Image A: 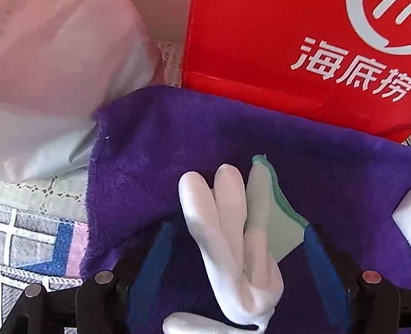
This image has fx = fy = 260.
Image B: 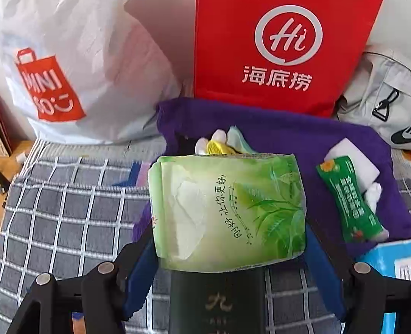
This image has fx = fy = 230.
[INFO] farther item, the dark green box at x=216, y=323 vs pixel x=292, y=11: Pixel x=292, y=11.
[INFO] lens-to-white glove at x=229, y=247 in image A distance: 12.0 centimetres.
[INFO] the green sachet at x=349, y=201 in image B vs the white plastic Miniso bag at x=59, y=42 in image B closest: The white plastic Miniso bag.
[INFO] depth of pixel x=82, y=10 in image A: 9.4 centimetres.
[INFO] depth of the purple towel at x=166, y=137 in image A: 16.0 centimetres.
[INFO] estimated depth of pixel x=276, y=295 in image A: 11.0 centimetres.
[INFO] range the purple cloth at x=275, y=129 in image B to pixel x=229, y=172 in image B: 25.2 centimetres.
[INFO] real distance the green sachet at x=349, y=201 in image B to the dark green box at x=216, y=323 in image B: 23.0 centimetres.
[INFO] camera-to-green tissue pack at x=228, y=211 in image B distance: 10.3 centimetres.
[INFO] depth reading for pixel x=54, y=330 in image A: 6.2 centimetres.
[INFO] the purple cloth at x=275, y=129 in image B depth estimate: 33.6 centimetres.
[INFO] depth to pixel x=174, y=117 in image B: 30.1 centimetres.
